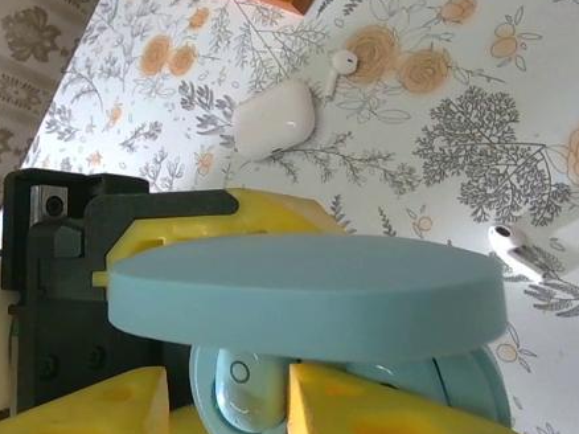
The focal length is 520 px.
If you cut the photo in half but wanted to keep the earbud at <508, 241>, which half would you throw away, right or left? Return JSON. -> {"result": "left"}
Sliding the earbud at <508, 241> straight sideways out of the frame, which way is the longer trip, right or left? Return JSON. -> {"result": "left"}
